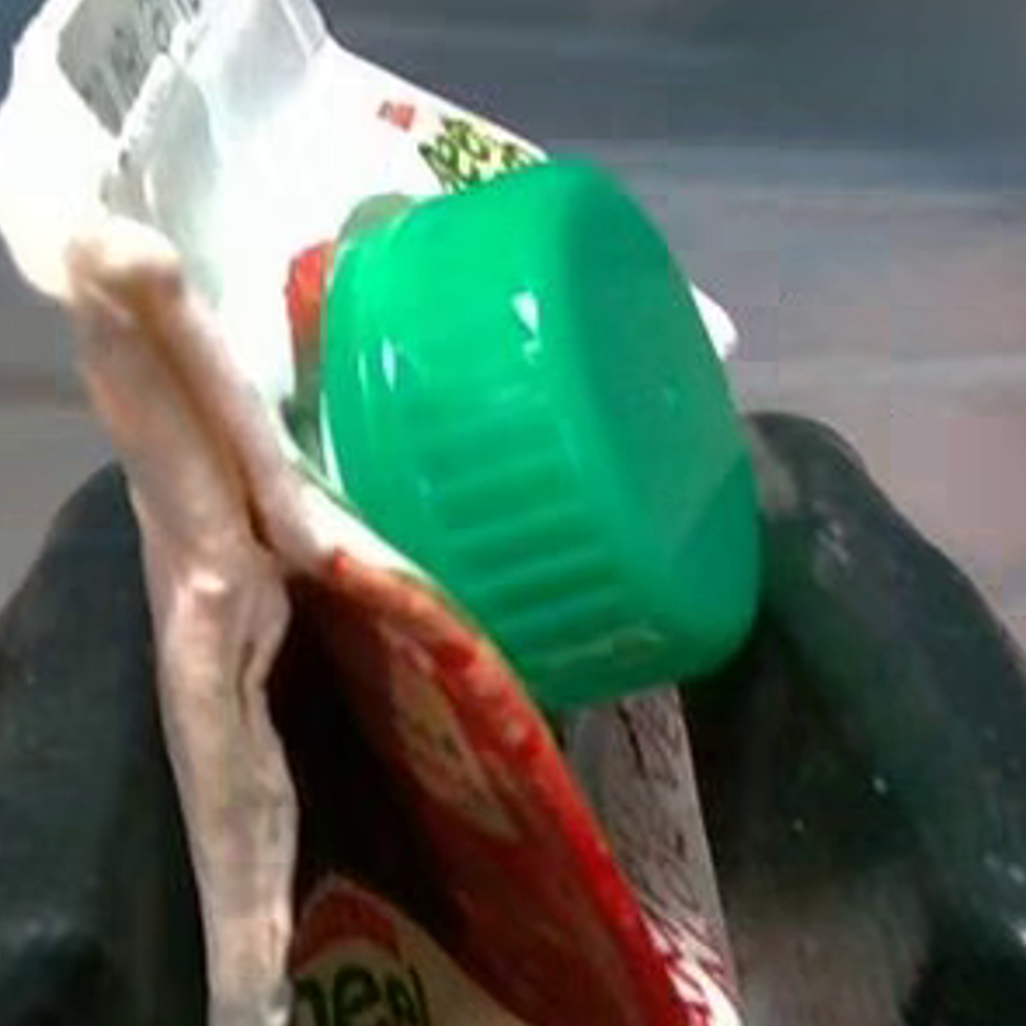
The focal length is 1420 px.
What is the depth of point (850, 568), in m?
0.069
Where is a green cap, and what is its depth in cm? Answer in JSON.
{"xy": [530, 412], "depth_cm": 6.6}
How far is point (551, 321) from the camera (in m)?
0.068
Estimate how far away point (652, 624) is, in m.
0.066
